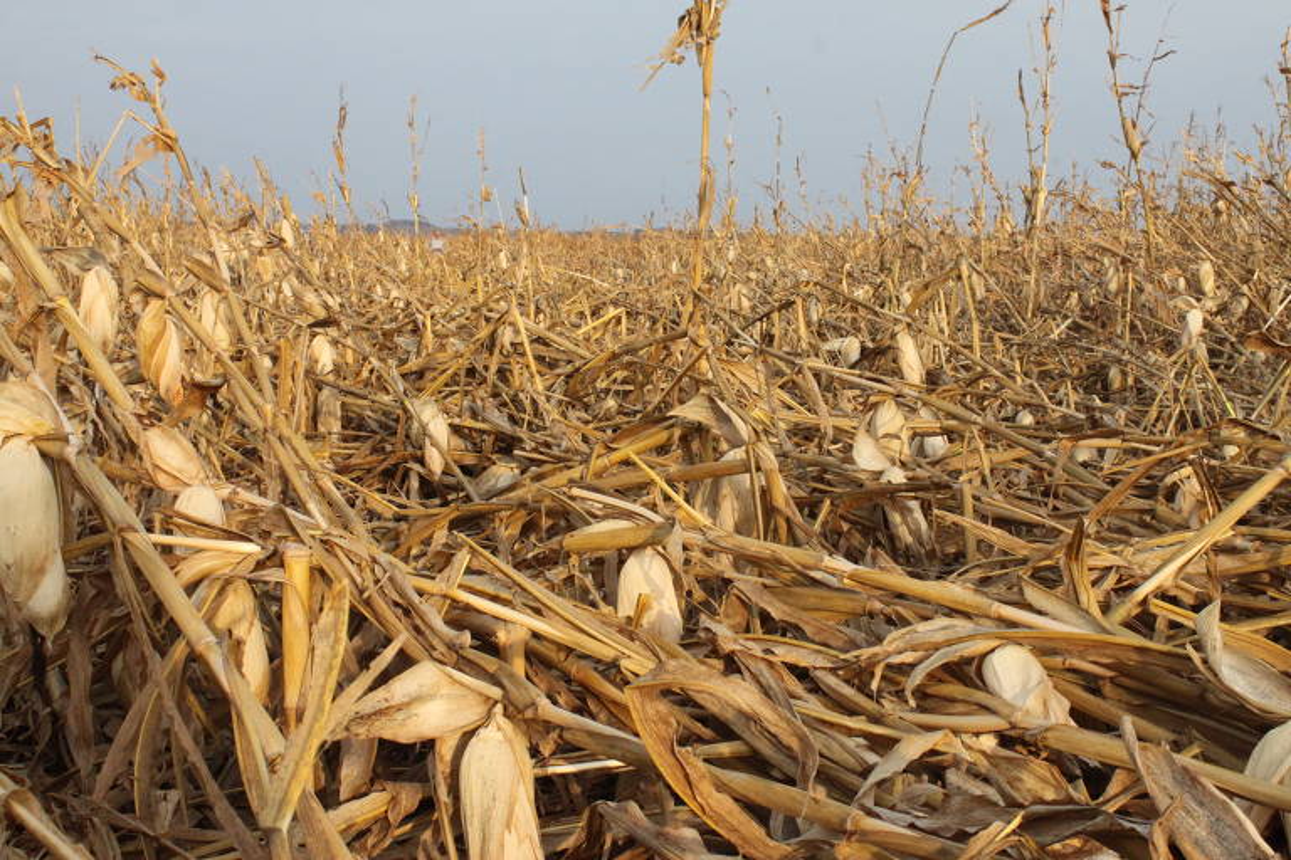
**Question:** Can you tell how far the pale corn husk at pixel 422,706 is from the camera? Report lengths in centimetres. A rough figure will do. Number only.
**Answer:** 176

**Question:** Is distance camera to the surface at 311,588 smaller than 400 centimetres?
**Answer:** Yes.

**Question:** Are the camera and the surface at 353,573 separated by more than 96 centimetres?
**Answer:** Yes.

